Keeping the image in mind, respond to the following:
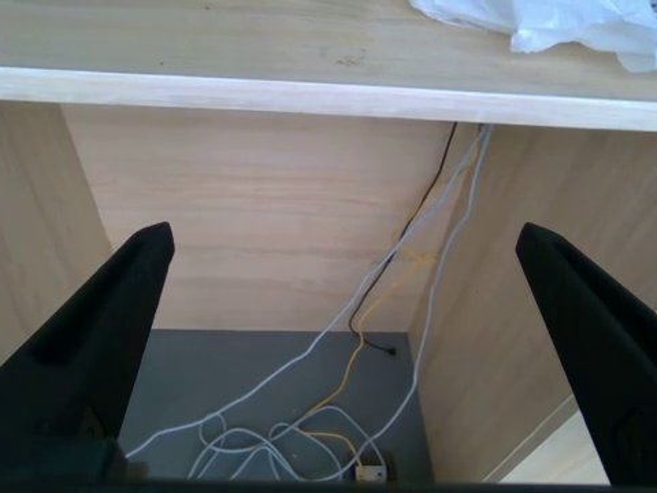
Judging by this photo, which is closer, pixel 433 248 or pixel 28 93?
pixel 28 93

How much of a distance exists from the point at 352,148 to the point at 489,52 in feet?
1.759

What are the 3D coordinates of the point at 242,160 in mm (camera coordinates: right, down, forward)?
(-159, -156, 832)

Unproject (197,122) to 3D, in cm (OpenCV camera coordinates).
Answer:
(-22.6, -21.1, 77.3)

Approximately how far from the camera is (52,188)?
72.1cm

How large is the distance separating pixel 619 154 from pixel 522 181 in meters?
0.186

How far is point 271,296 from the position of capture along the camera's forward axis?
1114 mm

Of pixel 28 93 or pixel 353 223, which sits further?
pixel 353 223

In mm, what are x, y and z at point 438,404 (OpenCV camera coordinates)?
(243, 354, 1013)

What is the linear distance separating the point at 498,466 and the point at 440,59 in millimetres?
704

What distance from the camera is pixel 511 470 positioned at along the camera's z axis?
710 millimetres

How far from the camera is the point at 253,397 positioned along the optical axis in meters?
1.088

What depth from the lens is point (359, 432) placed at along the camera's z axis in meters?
1.063

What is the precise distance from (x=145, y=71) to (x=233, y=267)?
2.650 ft

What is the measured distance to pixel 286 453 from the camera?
1024 mm

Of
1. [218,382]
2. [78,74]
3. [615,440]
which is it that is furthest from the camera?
[218,382]

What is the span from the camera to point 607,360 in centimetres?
9.4

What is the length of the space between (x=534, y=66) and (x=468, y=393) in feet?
2.328

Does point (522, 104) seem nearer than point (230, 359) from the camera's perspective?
Yes

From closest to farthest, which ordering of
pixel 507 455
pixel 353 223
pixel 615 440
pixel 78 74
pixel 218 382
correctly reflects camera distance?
1. pixel 615 440
2. pixel 78 74
3. pixel 507 455
4. pixel 353 223
5. pixel 218 382

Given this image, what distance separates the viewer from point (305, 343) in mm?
1179

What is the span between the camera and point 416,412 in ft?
3.623

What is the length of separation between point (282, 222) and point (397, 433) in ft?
1.876
